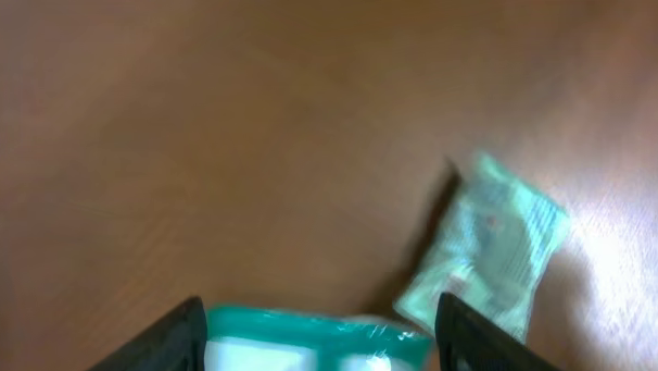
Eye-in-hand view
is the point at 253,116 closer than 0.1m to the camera No
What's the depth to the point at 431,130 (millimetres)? 272mm
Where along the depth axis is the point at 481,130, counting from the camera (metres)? 0.278m
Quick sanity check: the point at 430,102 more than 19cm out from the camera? Yes
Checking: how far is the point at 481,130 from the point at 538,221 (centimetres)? 9.0cm
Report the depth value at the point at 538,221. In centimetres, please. 21.7cm
